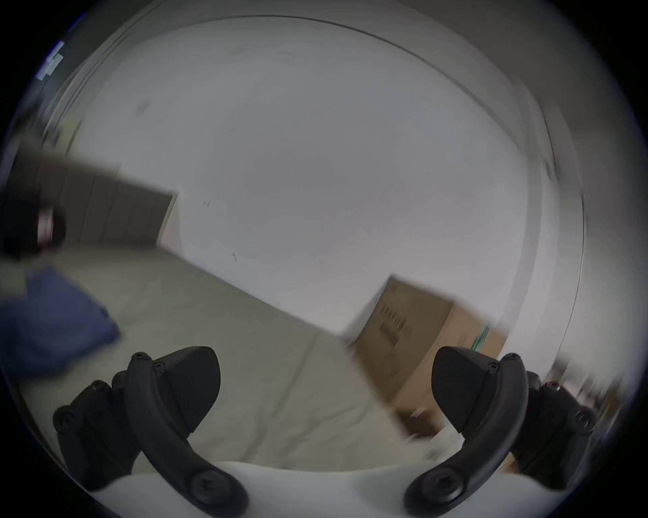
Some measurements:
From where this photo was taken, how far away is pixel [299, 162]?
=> About 1065 mm.
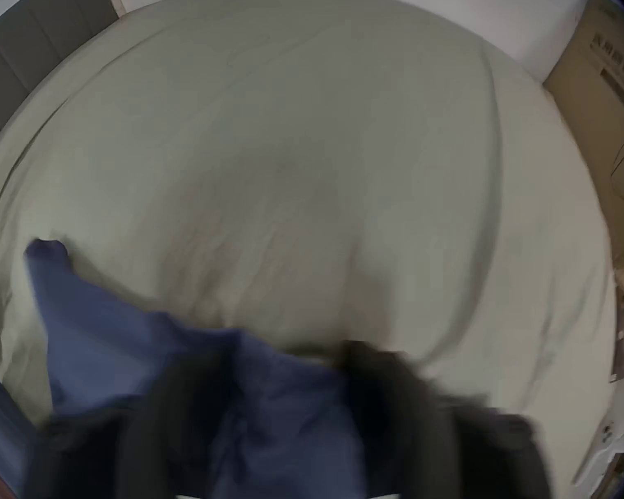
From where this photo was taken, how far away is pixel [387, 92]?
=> About 160 mm.
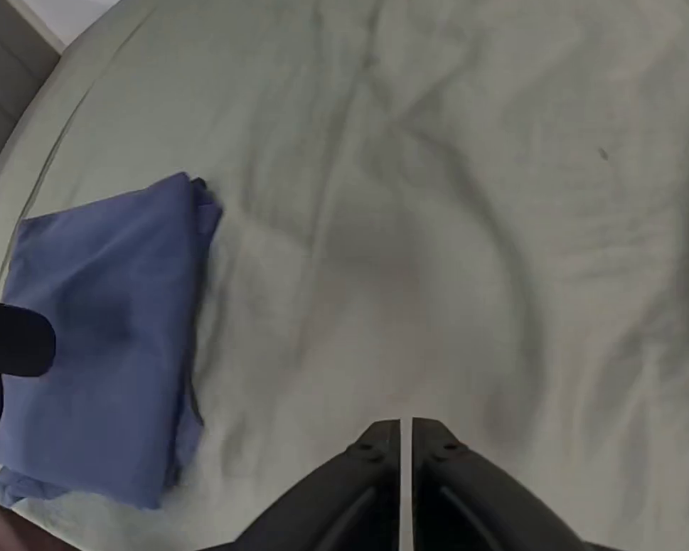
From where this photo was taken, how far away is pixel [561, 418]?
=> About 123 mm.
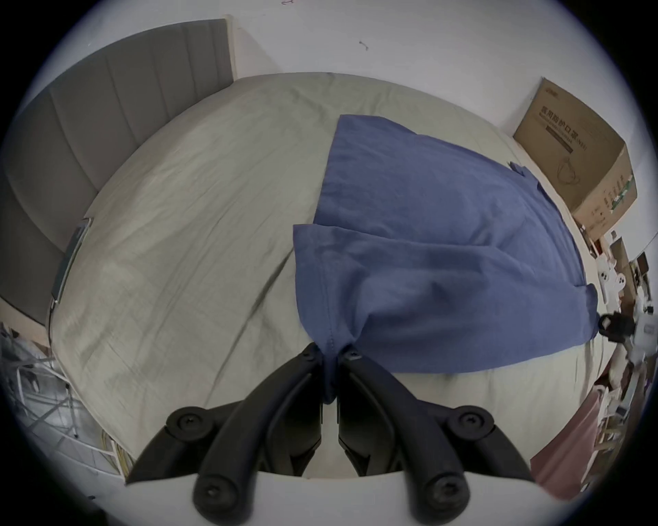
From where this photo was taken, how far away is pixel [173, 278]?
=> About 137 mm.
